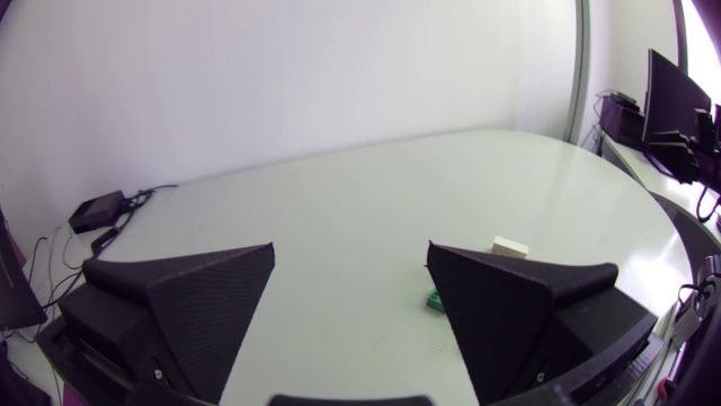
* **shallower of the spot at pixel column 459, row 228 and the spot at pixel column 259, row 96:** spot at pixel column 459, row 228
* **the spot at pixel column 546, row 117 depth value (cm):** 93.8
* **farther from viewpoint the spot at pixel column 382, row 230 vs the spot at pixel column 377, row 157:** spot at pixel column 377, row 157
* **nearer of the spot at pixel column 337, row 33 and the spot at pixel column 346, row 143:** spot at pixel column 337, row 33
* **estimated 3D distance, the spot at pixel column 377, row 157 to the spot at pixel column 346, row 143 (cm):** 11.0
